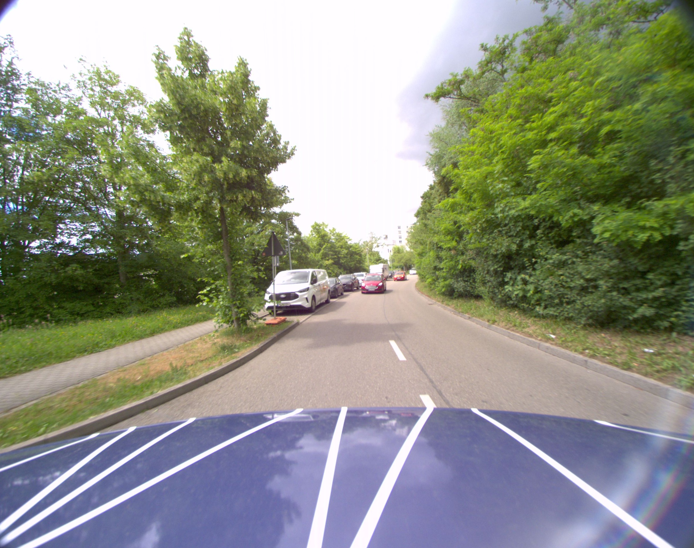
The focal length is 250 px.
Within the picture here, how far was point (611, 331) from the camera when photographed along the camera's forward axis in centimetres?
441

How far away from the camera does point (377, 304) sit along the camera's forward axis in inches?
577

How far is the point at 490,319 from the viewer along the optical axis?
7303 millimetres

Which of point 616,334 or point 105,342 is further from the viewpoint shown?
point 105,342

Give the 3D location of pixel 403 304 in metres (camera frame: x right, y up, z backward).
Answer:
(3.20, -1.74, -14.36)

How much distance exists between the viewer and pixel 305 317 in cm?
1018

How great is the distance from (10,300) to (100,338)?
25.3 ft

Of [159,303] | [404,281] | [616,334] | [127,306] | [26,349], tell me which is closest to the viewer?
[616,334]

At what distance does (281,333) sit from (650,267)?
7.35 meters

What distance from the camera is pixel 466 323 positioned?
8526 mm

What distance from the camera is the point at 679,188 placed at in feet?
11.2

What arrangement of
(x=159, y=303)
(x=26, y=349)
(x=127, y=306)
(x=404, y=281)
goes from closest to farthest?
1. (x=26, y=349)
2. (x=127, y=306)
3. (x=159, y=303)
4. (x=404, y=281)

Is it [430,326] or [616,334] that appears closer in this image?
[616,334]

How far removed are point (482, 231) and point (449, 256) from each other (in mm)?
2930

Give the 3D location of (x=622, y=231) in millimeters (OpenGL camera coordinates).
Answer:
(3814, 587, -3559)

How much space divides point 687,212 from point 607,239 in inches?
28.9

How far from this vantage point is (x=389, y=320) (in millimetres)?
9633

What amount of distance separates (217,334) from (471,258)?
8612mm

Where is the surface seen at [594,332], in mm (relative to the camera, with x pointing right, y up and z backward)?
(4350, -1029, -4468)

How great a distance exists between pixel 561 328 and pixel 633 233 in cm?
216

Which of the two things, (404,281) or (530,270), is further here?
(404,281)

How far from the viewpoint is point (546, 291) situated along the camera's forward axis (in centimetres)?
539

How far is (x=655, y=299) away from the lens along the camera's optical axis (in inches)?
143
